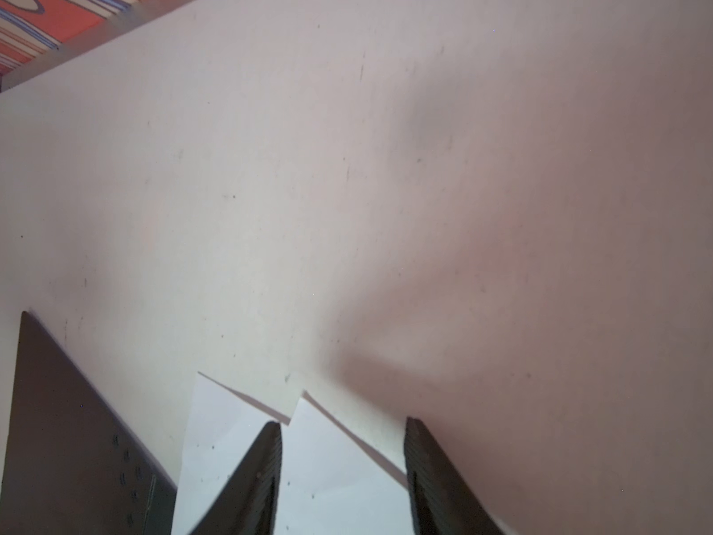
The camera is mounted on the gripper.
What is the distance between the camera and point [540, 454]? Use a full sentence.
The camera is separated from point [540, 454] by 3.3 inches.
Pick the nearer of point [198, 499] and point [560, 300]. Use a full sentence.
Between point [198, 499] and point [560, 300], the one closer to the camera is point [560, 300].
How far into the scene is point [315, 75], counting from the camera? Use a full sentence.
The distance from the camera to point [315, 75] comes out to 4.8 inches.
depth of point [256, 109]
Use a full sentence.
The camera sees point [256, 109] at a depth of 5.4 inches.
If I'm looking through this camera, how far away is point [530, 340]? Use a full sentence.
The z-distance from the camera to point [530, 340] is 3.4 inches.
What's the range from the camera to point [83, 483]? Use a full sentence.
From the viewpoint of this photo, point [83, 483] is 8.0 inches away.
